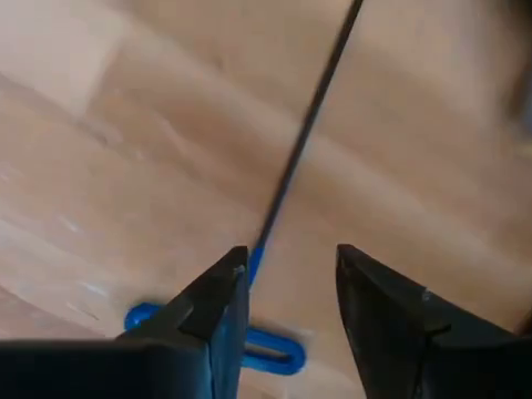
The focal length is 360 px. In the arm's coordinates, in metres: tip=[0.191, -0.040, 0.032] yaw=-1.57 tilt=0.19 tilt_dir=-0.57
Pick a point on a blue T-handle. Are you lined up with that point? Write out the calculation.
Blue T-handle: pixel (274, 362)
Spot straight below the gripper: (276, 219)
Error right in the image ≈ -0.002 m
Error up in the image ≈ -0.066 m
Image right, in the arm's axes = (cos(yaw), sin(yaw)) = (cos(-1.57), sin(-1.57)) = (0.001, -1.000)
Image up, in the arm's axes = (-sin(yaw), cos(yaw)) = (1.000, 0.001)
Move = error right * image right + error up * image up = -0.002 * (0.001, -1.000) + (-0.066) * (1.000, 0.001) = (-0.066, 0.002) m
Goal = tip + move = (0.191, -0.040) + (-0.066, 0.002) = (0.125, -0.038) m
Distance to move = sqrt((-0.066)^2 + 0.002^2) = 0.066 m
Lined up (within 0.02 m)? 0.066 >= 0.02, so no
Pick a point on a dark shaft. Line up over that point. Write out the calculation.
Dark shaft: pixel (297, 155)
Spot straight below the gripper: (276, 219)
Error right in the image ≈ 0.008 m
Error up in the image ≈ 0.027 m
Image right, in the arm's axes = (cos(yaw), sin(yaw)) = (cos(-1.57), sin(-1.57)) = (0.001, -1.000)
Image up, in the arm's axes = (-sin(yaw), cos(yaw)) = (1.000, 0.001)
Move = error right * image right + error up * image up = 0.008 * (0.001, -1.000) + 0.027 * (1.000, 0.001) = (0.027, -0.008) m
Goal = tip + move = (0.191, -0.040) + (0.027, -0.008) = (0.218, -0.048) m
Distance to move = sqrt(0.027^2 + (-0.008)^2) = 0.028 m
Lined up already (within 0.02 m)? 0.028 >= 0.02, so no
